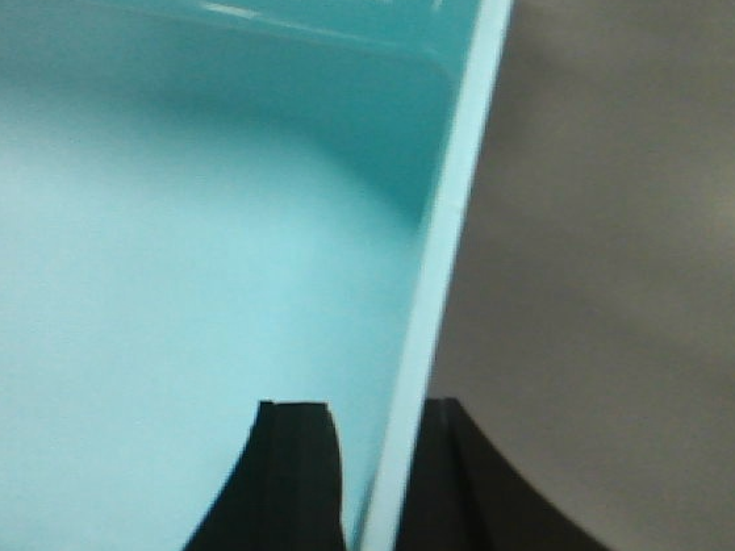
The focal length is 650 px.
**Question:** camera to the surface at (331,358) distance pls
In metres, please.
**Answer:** 0.202 m

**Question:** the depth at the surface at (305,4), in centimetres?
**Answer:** 18.8 cm

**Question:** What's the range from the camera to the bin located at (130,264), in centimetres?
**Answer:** 19.1 cm

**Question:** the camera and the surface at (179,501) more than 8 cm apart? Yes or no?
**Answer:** yes

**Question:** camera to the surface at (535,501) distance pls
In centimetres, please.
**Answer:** 8.2 cm

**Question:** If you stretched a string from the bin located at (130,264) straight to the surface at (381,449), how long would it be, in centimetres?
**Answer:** 12.6 cm

